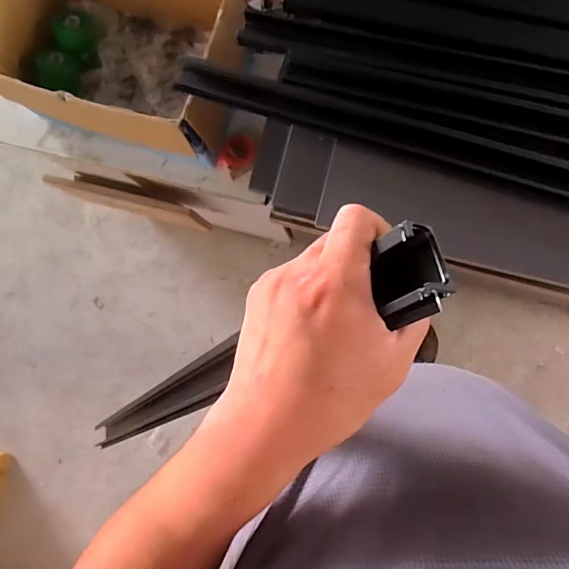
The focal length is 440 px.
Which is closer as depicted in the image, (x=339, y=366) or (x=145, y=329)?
(x=339, y=366)

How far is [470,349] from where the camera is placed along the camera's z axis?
56.44 inches

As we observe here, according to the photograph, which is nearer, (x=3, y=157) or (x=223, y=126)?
(x=223, y=126)

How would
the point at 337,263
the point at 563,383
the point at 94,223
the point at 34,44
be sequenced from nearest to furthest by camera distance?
the point at 337,263
the point at 34,44
the point at 563,383
the point at 94,223

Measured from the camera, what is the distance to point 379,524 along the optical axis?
254 millimetres

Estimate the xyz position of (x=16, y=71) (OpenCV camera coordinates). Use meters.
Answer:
(-0.431, -0.342, 0.676)

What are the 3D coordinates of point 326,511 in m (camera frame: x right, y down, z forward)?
(0.026, 0.139, 0.276)

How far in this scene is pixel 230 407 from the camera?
0.793ft

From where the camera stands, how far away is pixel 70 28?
698 mm

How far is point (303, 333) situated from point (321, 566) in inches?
5.27

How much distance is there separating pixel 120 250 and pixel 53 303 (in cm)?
29.2

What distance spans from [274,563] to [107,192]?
897mm

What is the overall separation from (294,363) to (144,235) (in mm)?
1364

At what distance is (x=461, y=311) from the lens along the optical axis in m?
1.44

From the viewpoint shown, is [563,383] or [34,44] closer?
[34,44]

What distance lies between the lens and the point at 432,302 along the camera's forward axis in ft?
0.65

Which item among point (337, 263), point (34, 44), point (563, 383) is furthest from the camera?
point (563, 383)

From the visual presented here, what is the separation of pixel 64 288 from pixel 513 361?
1495mm

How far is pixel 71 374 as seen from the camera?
58.27 inches

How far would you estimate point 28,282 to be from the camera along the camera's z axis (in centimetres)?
148.9

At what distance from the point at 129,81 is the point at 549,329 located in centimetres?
134.5

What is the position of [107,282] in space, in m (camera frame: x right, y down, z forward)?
(-0.606, -0.008, 1.479)

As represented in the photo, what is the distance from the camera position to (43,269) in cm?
148.5
